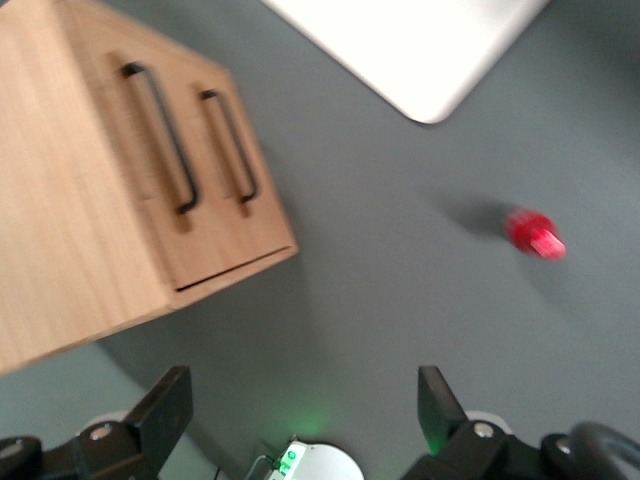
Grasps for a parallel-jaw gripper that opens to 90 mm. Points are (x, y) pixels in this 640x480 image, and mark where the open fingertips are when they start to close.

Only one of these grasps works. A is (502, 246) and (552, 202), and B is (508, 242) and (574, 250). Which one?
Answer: B

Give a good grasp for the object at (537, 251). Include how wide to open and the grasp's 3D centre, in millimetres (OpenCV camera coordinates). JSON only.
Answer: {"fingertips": [[529, 269], [550, 208]], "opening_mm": 79, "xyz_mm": [268, -2, 476]}

